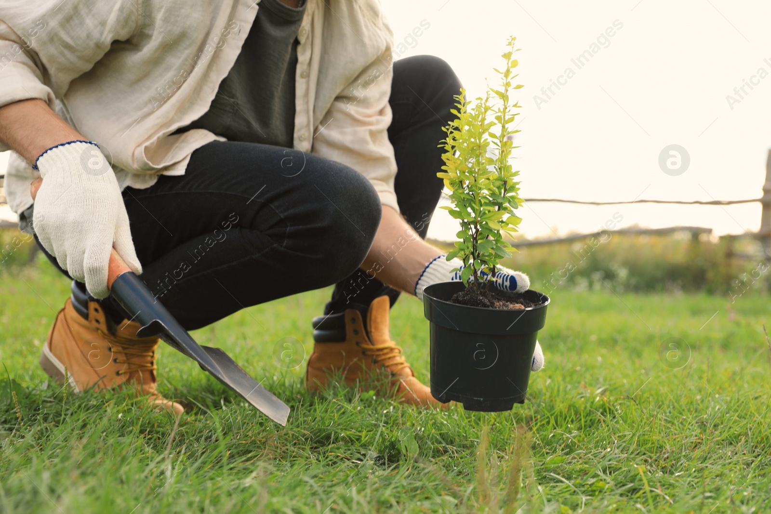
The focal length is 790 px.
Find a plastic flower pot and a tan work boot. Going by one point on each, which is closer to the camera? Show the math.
Plastic flower pot: at (480, 349), depth ≈ 88.2 cm
Tan work boot: at (102, 355), depth ≈ 108.2 cm
Compare the depths: 88.2 < 108.2
Answer: plastic flower pot
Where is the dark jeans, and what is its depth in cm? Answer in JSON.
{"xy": [284, 213], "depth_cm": 97.7}
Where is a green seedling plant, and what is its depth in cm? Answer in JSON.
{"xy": [484, 176], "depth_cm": 89.1}
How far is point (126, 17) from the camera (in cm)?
94.2
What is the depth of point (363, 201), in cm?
98.5
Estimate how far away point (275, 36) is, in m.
1.054
